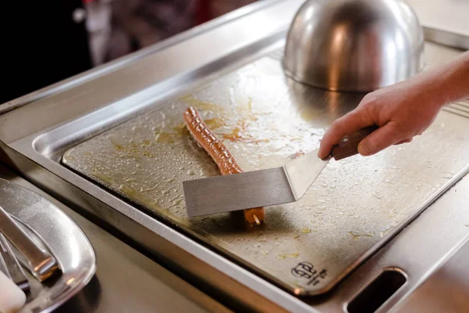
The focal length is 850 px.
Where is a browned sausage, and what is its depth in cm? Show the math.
Pixel: (218, 155)
Endpoints: (187, 108), (262, 221)
Size in the image = √((262 - 187)² + (221 - 108)²) = 136 px
Actual size ≈ 16.8 cm
Depth = focal length · actual size / size in the image = 850 · 16.8 / 136 = 105.0 cm
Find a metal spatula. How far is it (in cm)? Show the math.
Pixel: (263, 182)
Endpoints: (187, 207), (376, 127)
Size in the image = √((376 - 187)² + (207 - 127)²) = 205 px
Actual size ≈ 22.8 cm
Depth = focal length · actual size / size in the image = 850 · 22.8 / 205 = 94.5 cm
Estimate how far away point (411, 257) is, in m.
0.874
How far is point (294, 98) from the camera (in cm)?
120.1
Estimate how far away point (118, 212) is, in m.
0.923
